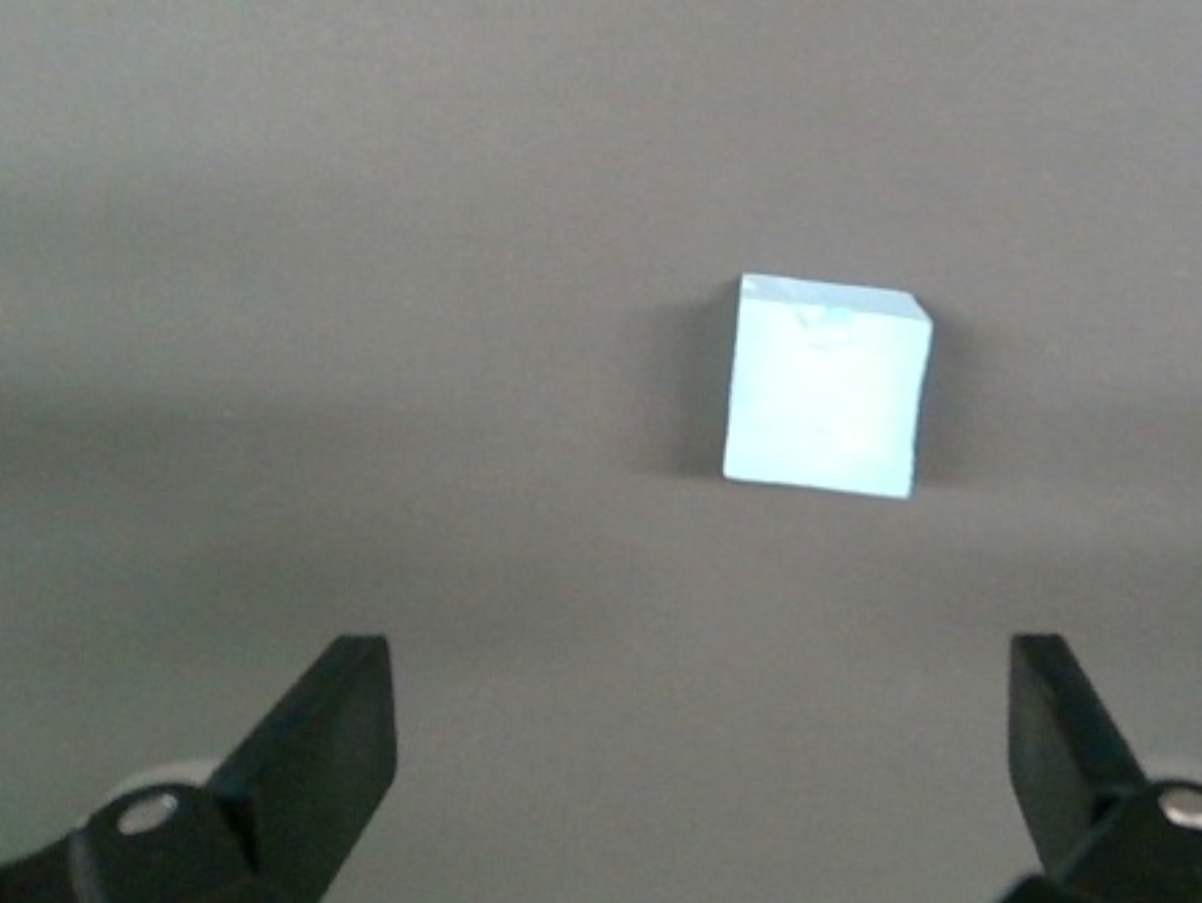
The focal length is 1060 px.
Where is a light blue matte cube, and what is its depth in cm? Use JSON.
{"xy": [830, 352], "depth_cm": 32.2}
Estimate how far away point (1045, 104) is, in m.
0.37
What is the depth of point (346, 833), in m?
0.13
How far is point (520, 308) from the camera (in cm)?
38.7
